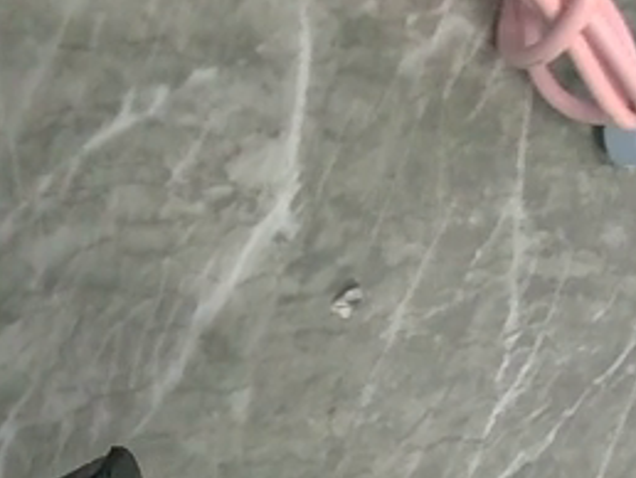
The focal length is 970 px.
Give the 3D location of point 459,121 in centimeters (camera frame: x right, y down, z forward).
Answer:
(4.8, -3.9, 32.9)

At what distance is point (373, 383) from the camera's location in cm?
32.4

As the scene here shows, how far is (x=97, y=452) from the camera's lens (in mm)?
256

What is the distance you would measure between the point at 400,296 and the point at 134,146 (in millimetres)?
114

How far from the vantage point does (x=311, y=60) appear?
283 mm

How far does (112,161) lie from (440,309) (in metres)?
0.14

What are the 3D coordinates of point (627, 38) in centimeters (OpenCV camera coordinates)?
(9.9, -6.4, 31.0)

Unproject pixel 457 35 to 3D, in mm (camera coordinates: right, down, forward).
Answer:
(46, -65, 322)

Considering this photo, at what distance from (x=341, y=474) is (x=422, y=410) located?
4.2cm

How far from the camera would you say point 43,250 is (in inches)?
9.36

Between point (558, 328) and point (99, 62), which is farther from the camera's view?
point (558, 328)

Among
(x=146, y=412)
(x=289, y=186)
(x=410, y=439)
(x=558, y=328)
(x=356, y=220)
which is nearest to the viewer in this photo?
(x=146, y=412)

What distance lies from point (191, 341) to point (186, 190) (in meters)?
0.04

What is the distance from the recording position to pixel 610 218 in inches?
16.06

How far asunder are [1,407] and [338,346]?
11.0 centimetres

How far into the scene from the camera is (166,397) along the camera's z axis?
0.27 m

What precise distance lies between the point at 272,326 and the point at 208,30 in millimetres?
85

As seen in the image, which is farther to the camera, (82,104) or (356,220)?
(356,220)

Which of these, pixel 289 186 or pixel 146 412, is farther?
pixel 289 186

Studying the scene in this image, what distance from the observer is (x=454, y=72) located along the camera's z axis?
0.32 metres

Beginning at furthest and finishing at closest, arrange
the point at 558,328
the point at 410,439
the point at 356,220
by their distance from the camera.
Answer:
the point at 558,328, the point at 410,439, the point at 356,220

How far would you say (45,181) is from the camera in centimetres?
23.6

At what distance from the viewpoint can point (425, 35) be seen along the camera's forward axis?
311 millimetres
